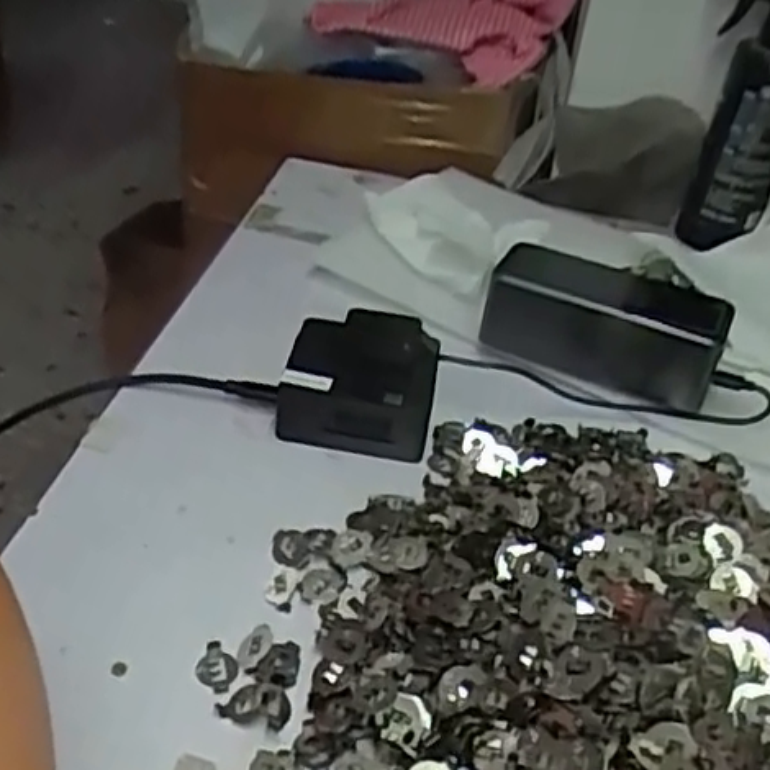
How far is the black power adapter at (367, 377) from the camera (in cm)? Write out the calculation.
Edge pixels: (285, 367), (435, 393)
Actual size ≈ 8.0 cm
Size in pixels = √((435 - 285)² + (393 - 367)²) = 152 px
Focal length ≈ 960 px
Depth = focal length · actual size / size in pixels = 960 · 8.0 / 152 = 50.5 cm
